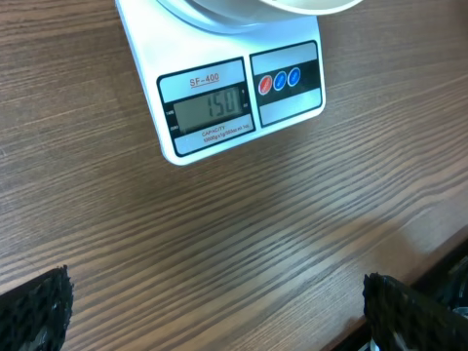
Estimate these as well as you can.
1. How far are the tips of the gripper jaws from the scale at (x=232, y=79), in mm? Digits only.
164
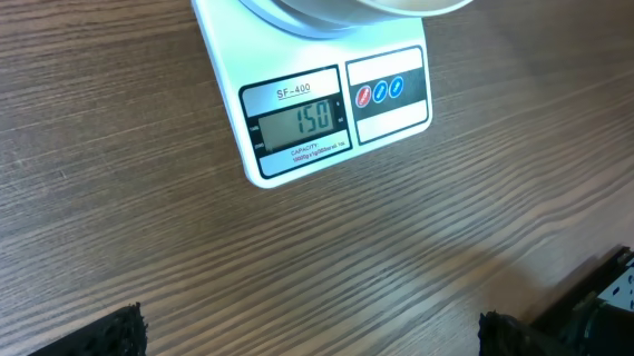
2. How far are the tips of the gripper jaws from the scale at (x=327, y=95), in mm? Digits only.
164
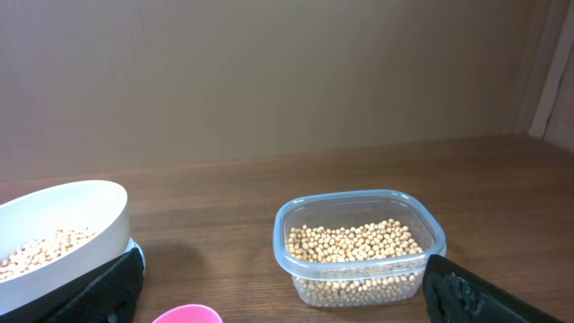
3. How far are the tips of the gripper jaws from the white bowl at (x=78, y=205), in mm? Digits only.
377
